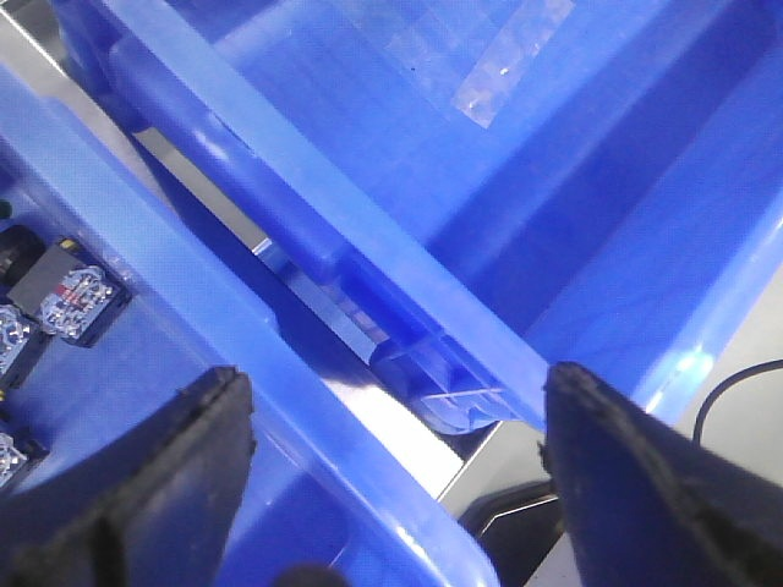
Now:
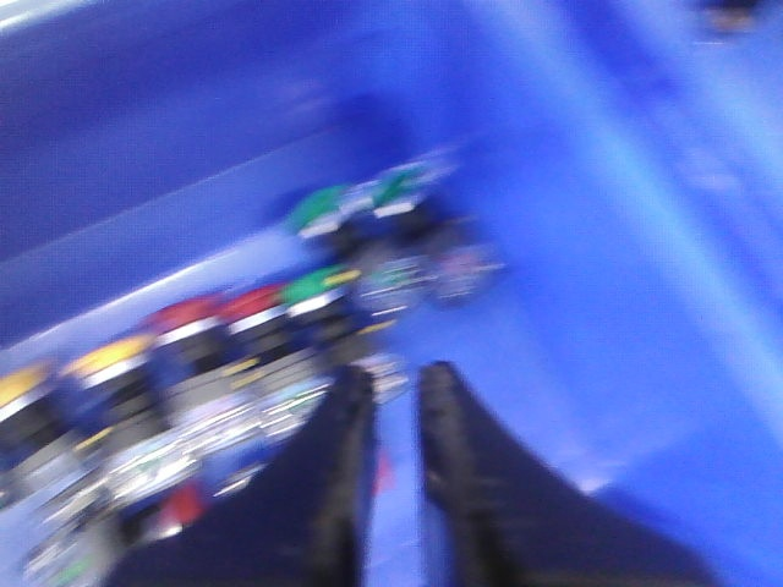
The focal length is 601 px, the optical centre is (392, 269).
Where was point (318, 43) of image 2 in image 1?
out of view
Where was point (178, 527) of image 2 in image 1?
out of view
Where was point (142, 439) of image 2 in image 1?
out of view
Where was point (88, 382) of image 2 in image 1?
out of view
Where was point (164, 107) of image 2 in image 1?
out of view
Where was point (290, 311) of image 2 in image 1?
out of view
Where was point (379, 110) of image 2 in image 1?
out of view
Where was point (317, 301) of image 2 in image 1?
out of view
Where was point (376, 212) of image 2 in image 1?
out of view
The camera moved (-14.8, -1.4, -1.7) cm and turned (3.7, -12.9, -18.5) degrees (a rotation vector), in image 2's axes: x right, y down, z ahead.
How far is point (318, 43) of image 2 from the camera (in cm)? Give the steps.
Match in image 1: out of view, so can't triangulate
Estimated depth ≈ 26.8 cm
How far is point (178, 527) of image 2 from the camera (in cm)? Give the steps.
Match in image 1: out of view, so can't triangulate
Estimated depth ≈ 26.5 cm
